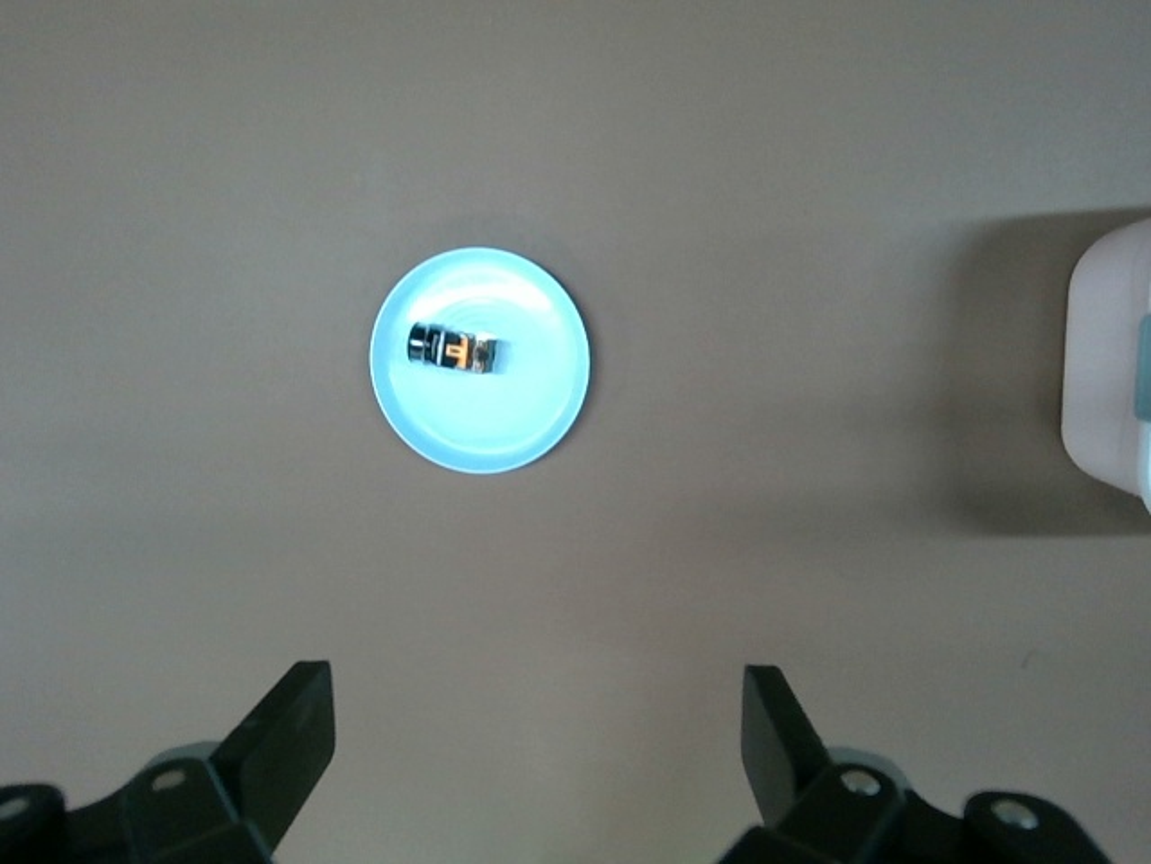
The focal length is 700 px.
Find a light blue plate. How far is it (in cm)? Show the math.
Location: (506, 422)
Edge pixels: (401, 280), (560, 439)
Span in pixels = sqrt((560 - 401)^2 + (439 - 280)^2) = 225 px
Actual span ≈ 18.5 cm
Depth = focal length * actual span / span in pixels = 700 * 18.5 / 225 = 57.6 cm
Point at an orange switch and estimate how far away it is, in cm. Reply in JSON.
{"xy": [455, 348], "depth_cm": 55.8}
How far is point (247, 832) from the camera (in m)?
0.09
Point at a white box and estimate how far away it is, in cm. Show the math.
Location: (1110, 380)
Edge pixels: (1106, 236), (1106, 481)
Span in pixels = 481 - 236 = 245 px
Actual span ≈ 17.6 cm
Depth = focal length * actual span / span in pixels = 700 * 17.6 / 245 = 50.3 cm
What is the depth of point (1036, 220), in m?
0.53
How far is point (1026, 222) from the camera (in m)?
0.54
